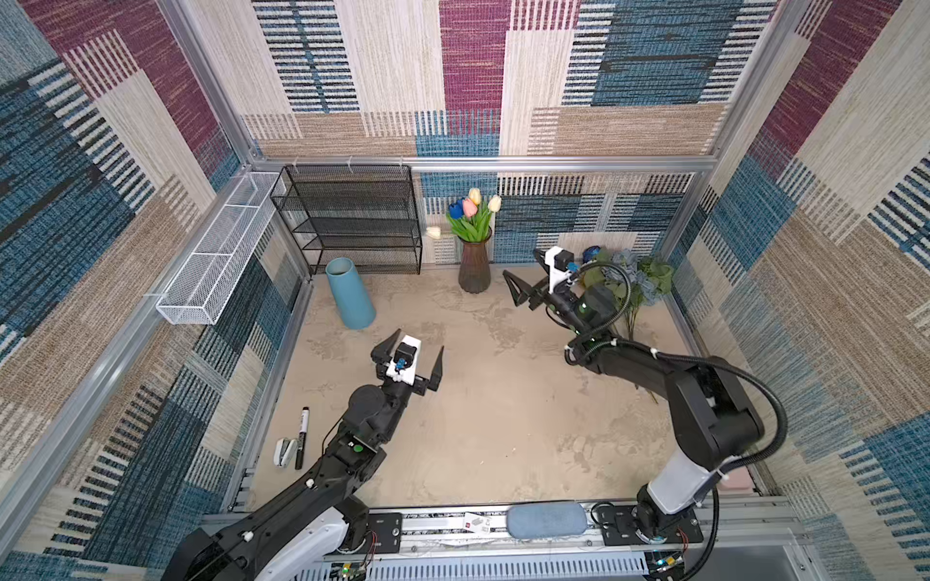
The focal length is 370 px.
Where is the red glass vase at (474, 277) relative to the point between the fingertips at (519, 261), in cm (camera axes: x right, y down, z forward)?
-9.5, 1.4, 32.4
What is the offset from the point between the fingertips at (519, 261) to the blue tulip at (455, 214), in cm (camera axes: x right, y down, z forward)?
-14.7, -13.9, 14.5
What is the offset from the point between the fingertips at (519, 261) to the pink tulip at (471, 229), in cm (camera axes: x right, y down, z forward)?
-10.7, -10.5, 18.0
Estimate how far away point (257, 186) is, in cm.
94.1
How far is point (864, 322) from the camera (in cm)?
62.2
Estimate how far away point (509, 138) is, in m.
0.947
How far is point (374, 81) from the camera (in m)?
0.823
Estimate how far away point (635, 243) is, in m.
1.242
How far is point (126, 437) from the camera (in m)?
0.602
